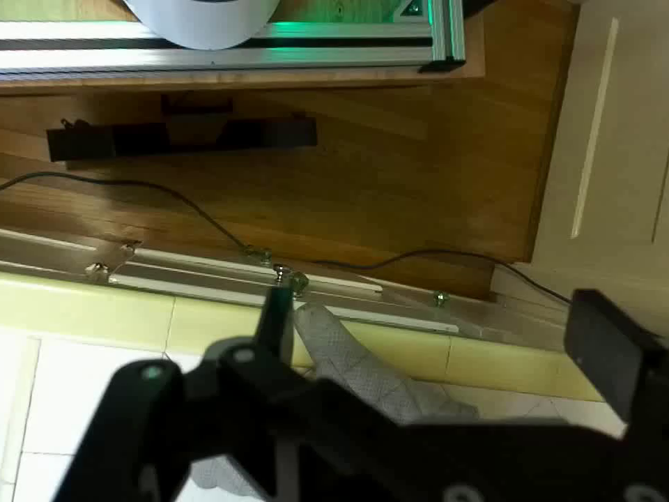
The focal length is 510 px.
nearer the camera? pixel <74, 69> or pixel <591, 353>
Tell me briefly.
I'd say pixel <591, 353>.
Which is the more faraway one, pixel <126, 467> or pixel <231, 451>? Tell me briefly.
That would be pixel <231, 451>.
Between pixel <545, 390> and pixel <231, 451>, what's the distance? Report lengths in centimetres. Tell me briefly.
The distance is about 61.9 centimetres.
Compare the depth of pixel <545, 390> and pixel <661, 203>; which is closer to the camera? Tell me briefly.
Looks like pixel <545, 390>.
